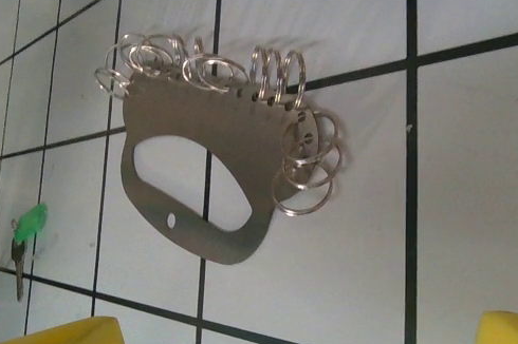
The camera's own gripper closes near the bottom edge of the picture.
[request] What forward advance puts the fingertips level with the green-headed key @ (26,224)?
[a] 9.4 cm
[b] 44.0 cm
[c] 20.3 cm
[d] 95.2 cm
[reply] c
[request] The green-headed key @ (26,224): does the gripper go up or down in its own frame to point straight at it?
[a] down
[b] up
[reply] a
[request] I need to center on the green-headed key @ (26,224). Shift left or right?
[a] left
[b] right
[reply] a
